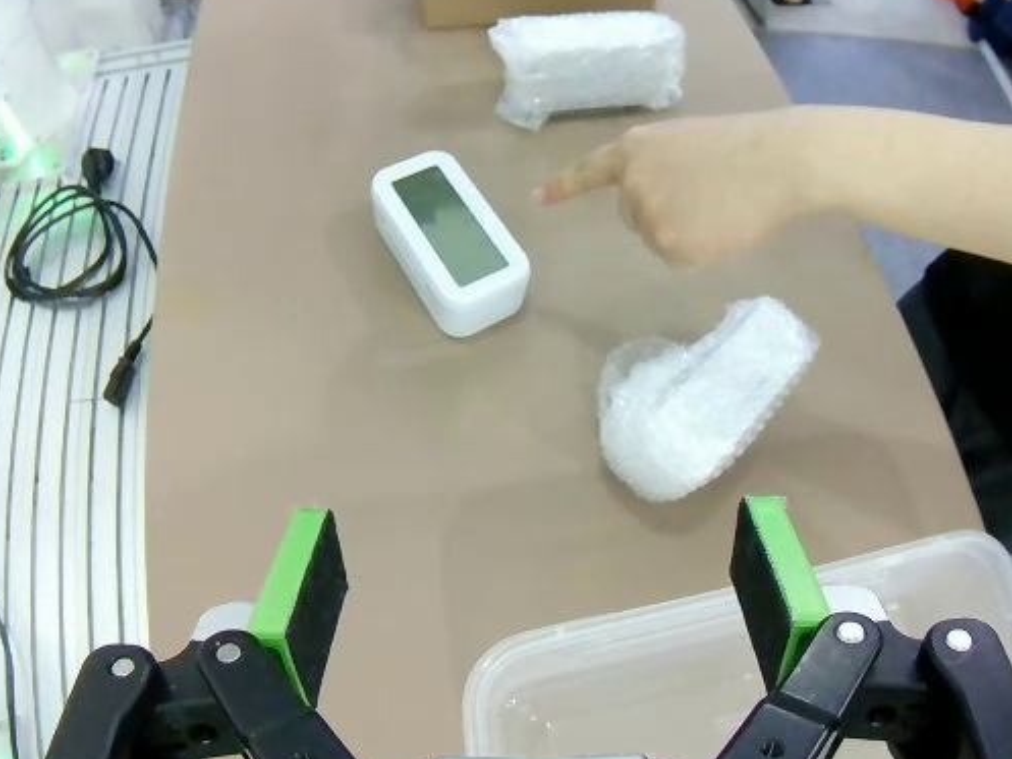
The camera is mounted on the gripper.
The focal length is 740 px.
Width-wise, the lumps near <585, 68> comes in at 86 mm.
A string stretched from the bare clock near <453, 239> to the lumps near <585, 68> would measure 209 mm.
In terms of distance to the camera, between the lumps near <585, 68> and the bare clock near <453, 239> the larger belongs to the lumps.
